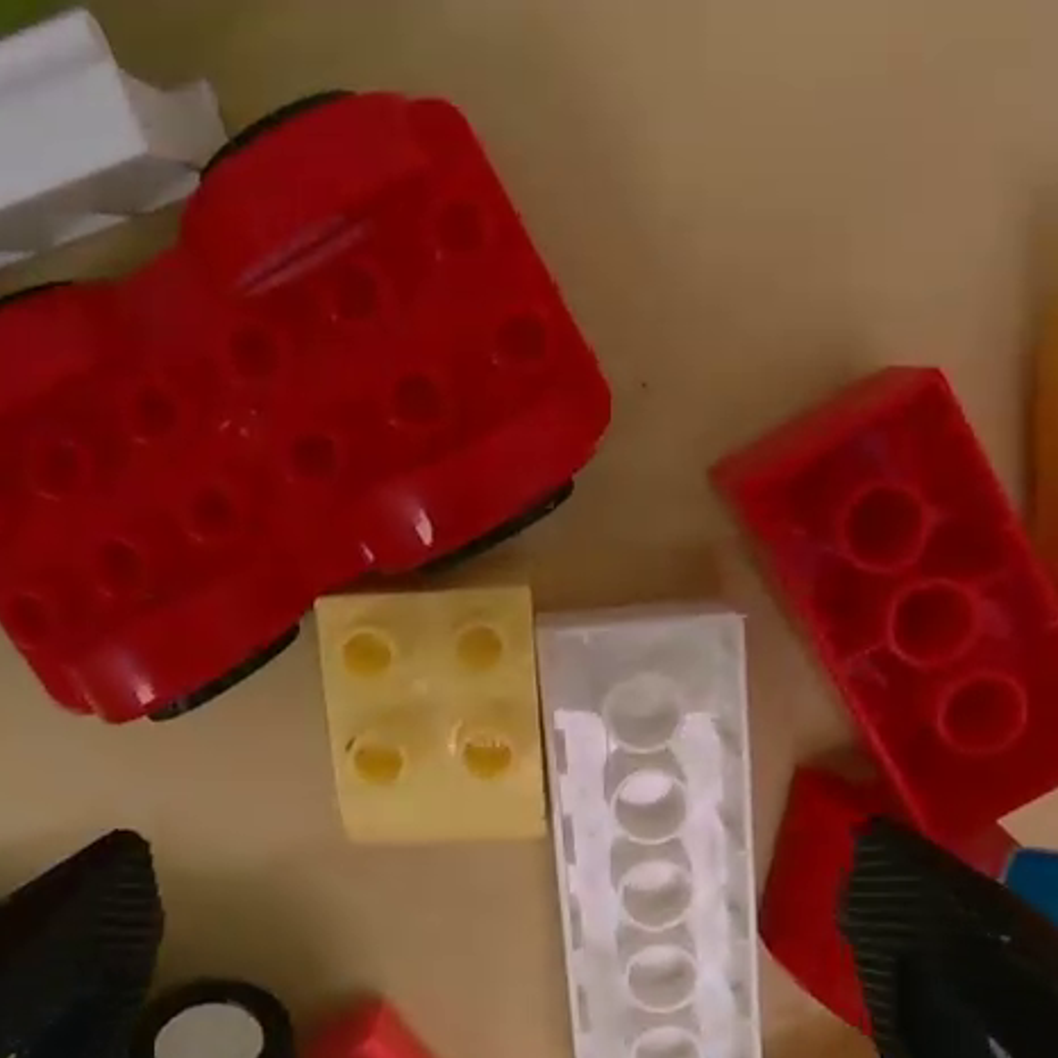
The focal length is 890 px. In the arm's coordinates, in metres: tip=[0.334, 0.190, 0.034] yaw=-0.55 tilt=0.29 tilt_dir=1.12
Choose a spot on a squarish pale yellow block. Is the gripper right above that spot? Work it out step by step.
Squarish pale yellow block: pixel (434, 716)
Spot straight below the gripper: (512, 742)
Gap right in the image ≈ -0.012 m
Gap up in the image ≈ 0.003 m
Image right, in the arm's axes = (cos(yaw), sin(yaw)) = (cos(-0.55), sin(-0.55)) = (0.853, -0.523)
Image up, in the arm's axes = (-sin(yaw), cos(yaw)) = (0.523, 0.853)
Move = gap right × image right + gap up × image up = -0.012 × (0.853, -0.523) + 0.003 × (0.523, 0.853) = (-0.009, 0.009) m
New position = tip + move = (0.334, 0.190) + (-0.009, 0.009) = (0.325, 0.199) m
Length of the move = √((-0.009)² + 0.009²) = 0.013 m
Lined up (within 0.02 m)? 0.013 < 0.02, so yes
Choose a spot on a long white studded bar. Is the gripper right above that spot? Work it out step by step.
Long white studded bar: pixel (652, 841)
Spot straight below the gripper: (512, 742)
Gap right in the image ≈ 0.021 m
Gap up in the image ≈ -0.020 m
Image right, in the arm's axes = (cos(yaw), sin(yaw)) = (cos(-0.55), sin(-0.55)) = (0.853, -0.523)
Image up, in the arm's axes = (-sin(yaw), cos(yaw)) = (0.523, 0.853)
Move = gap right × image right + gap up × image up = 0.021 × (0.853, -0.523) + (-0.020) × (0.523, 0.853) = (0.007, -0.028) m
New position = tip + move = (0.334, 0.190) + (0.007, -0.028) = (0.341, 0.162) m
Length of the move = √(0.007² + (-0.028)²) = 0.029 m
Lined up (within 0.02 m)? 0.029 ≥ 0.02, so no
